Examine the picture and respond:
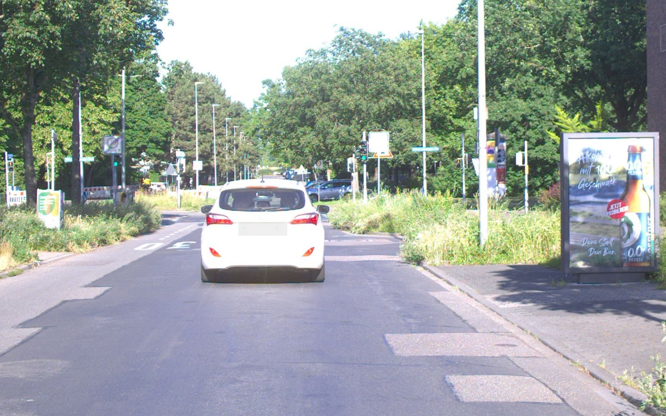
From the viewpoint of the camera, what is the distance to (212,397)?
973cm

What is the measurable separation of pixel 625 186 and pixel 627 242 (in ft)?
2.45

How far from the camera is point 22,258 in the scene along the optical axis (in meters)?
24.5

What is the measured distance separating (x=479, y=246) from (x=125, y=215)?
19721 millimetres

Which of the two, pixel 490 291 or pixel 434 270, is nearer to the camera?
pixel 490 291

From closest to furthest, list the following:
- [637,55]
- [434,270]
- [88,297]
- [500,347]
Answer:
[500,347] → [88,297] → [434,270] → [637,55]

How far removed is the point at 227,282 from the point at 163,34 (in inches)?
1014

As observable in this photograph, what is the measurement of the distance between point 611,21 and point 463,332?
53.1 metres

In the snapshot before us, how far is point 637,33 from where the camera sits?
59.9m

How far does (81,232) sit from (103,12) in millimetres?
5894

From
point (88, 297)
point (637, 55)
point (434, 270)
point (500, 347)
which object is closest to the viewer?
point (500, 347)

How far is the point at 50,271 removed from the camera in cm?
2391

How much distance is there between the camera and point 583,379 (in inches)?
434

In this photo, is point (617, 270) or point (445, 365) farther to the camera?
point (617, 270)

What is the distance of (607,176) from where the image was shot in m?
18.5

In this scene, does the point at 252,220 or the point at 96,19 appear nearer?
the point at 252,220

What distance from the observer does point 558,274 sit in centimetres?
2036

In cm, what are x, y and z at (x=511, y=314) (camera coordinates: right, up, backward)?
(200, -119, -1561)

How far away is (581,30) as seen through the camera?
58.7 m

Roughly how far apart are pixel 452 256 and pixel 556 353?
37.6ft

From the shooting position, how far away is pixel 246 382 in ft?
34.5

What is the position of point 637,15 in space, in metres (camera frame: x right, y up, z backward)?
(12.47, 7.83, -56.91)

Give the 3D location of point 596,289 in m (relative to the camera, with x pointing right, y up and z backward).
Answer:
(3.39, -1.04, -17.90)
